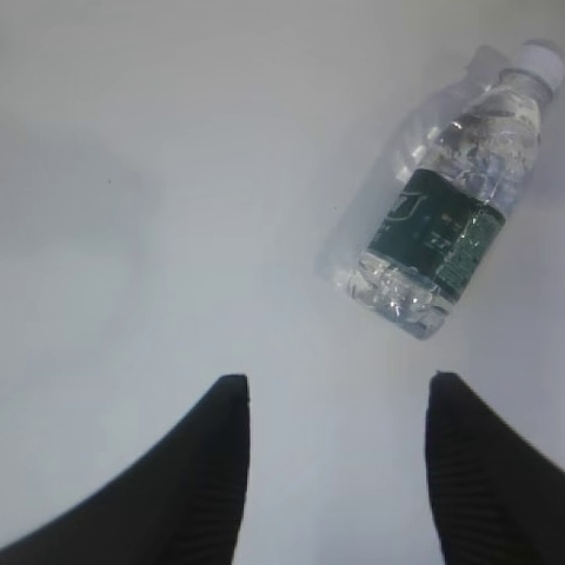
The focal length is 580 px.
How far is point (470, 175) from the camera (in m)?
0.312
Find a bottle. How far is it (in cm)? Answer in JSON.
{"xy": [417, 265], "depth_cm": 30.9}
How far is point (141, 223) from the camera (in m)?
0.371
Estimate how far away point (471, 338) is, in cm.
36.4
